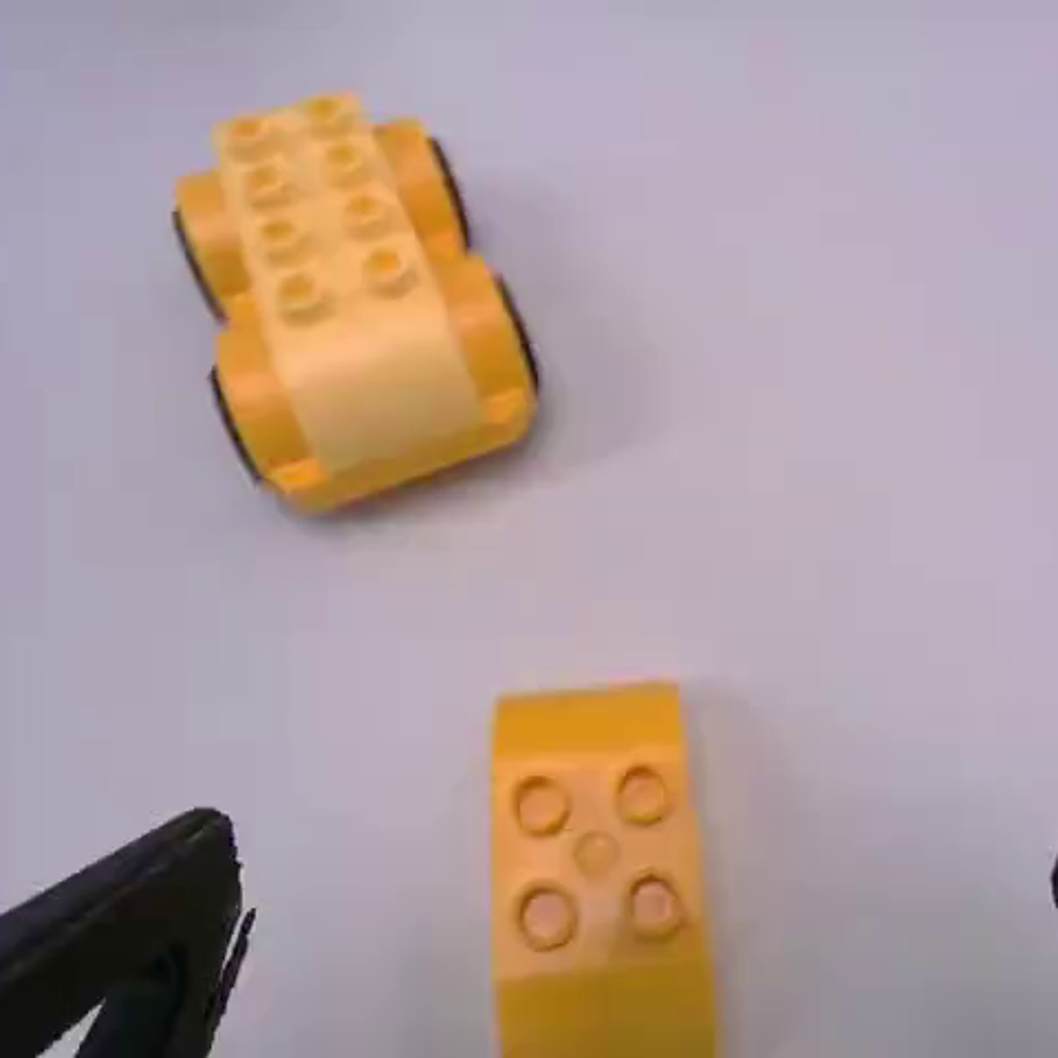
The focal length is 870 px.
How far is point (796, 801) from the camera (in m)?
0.155
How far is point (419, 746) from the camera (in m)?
0.160
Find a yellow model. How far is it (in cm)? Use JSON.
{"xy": [375, 369], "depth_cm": 15.7}
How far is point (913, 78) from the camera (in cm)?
25.0
